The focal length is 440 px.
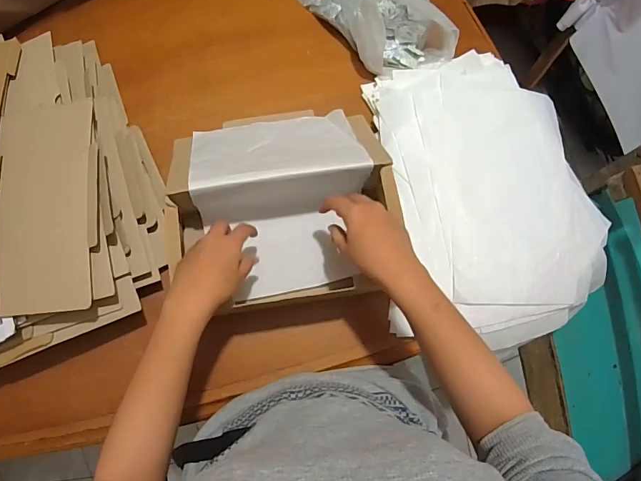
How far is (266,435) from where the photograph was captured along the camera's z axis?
1.071 ft

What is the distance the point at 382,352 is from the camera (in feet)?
1.863

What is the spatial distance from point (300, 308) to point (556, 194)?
41.6cm

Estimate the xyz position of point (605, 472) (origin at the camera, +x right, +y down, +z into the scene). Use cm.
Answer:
(60.9, 46.8, 68.3)

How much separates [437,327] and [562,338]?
489 mm

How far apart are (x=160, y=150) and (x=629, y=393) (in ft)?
3.278

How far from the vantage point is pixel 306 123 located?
0.586 meters

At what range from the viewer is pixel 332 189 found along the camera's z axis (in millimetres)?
606

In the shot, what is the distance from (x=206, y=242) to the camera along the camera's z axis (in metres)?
0.443

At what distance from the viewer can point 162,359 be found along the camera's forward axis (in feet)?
1.186

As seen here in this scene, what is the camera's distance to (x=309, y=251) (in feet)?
1.875

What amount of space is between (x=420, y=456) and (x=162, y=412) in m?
0.230

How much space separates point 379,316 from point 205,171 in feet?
0.930

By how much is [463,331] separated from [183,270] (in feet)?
0.907

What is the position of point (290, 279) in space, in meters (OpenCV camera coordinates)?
(-0.038, 0.050, 0.559)

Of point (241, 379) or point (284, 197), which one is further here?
point (284, 197)

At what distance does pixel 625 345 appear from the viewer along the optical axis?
0.744 metres

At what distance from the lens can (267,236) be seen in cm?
57.5

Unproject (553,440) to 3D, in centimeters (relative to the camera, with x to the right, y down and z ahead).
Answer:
(19.6, 16.0, 29.9)
